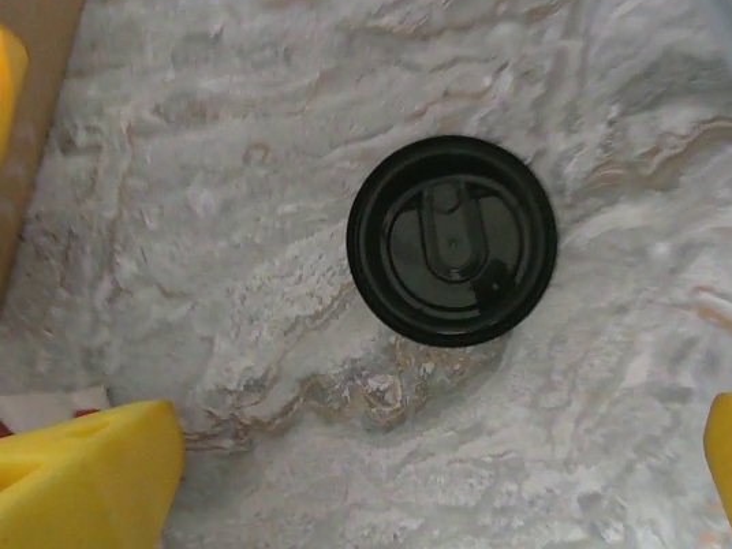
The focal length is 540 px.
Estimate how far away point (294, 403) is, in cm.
24.2
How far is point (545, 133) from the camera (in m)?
0.258
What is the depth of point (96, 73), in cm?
30.2
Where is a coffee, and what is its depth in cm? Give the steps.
Position in the image: (452, 241)
Endpoints: (404, 146), (499, 336)
Apparent size = √((499 − 404)² + (336 − 146)²) = 212 px
Real size ≈ 9.0 cm
Depth = focal length × real size ÷ apparent size = 540 × 9.0 ÷ 212 = 22.9 cm
